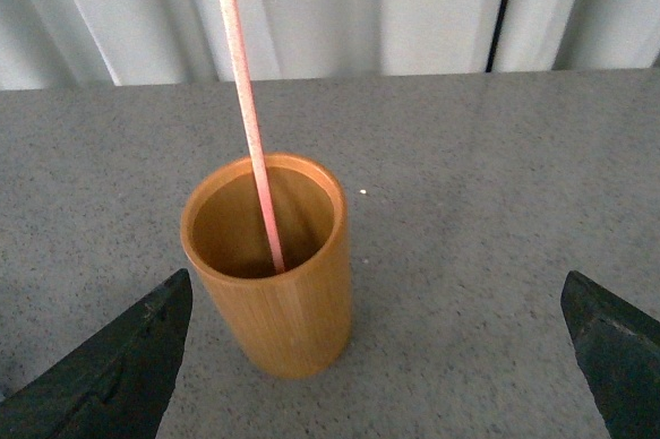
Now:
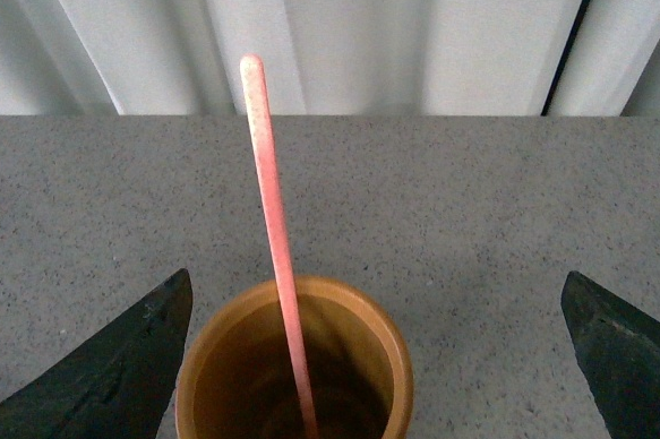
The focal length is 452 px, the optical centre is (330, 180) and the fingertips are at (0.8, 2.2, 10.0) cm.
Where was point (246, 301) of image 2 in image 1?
[227, 171]
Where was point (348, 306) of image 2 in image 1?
[303, 173]
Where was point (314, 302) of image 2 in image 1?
[279, 175]
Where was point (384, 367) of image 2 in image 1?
[333, 222]
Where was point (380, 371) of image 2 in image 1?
[330, 227]
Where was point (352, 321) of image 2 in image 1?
[308, 188]
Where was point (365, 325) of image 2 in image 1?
[318, 187]
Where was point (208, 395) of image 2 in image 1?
[200, 251]
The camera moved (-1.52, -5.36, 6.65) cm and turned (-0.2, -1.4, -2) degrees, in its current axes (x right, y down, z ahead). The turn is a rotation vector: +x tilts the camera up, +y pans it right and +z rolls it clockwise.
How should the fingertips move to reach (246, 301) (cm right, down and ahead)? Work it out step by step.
Match in image 1: (227, 171)
Lens distortion: small
Without the rotation = (227, 171) rotated by (0.2, 1.4, 2) degrees = (239, 166)
Shift in y = 166 - 301 = -135 px
Pixels from centre = 166 - 180 = -14 px
Depth = (focal length * move down - pixels from centre * move ahead) / shift = (452 * (-5.36) - (-14) * 6.65) / (-135) = (-2422.72 - (-93.1)) / (-135) = -2329.62 / (-135) = 17.3 cm
Right of the camera = (x - centre x) * depth / focal length = (246 - 330) * 17.3 / 452 = -3.2 cm
Down from the camera = (y - centre y) * depth / focal length = (301 - 180) * 17.3 / 452 = 4.6 cm
Offset = (right, down, depth) - fingertips = (-3.2, 4.6, 17.3) - (0.8, 2.2, 10.0) = (-4.0, 2.4, 7.3) cm
Is that point where the fingertips would close? no
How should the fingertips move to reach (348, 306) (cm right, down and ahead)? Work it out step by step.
Match in image 1: (303, 173)
Lens distortion: small
Without the rotation = (303, 173) rotated by (0.2, 1.4, 2) degrees = (314, 171)
Shift in y = 171 - 306 = -135 px
Pixels from centre = 171 - 180 = -9 px
Depth = (focal length * move down - pixels from centre * move ahead) / shift = (452 * (-5.36) - (-9) * 6.65) / (-135) = (-2422.72 - (-59.85)) / (-135) = -2362.87 / (-135) = 17.5 cm
Right of the camera = (x - centre x) * depth / focal length = (348 - 330) * 17.5 / 452 = 0.7 cm
Down from the camera = (y - centre y) * depth / focal length = (306 - 180) * 17.5 / 452 = 4.9 cm
Offset = (right, down, depth) - fingertips = (0.7, 4.9, 17.5) - (0.8, 2.2, 10.0) = (-0.1, 2.7, 7.5) cm
Is that point where the fingertips would close? no
